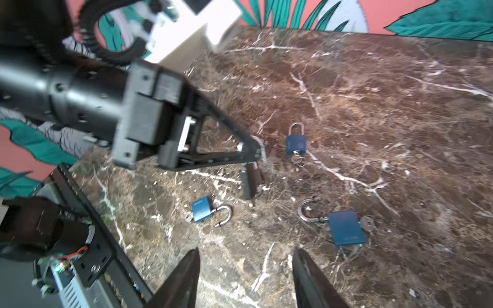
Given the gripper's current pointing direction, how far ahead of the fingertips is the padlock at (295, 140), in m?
0.257 m
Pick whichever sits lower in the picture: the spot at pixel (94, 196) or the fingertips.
the fingertips
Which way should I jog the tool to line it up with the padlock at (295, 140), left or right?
right
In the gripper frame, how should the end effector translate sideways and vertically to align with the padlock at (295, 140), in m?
right: 0.104 m, down: 0.034 m
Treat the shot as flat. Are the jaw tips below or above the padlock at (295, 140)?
below
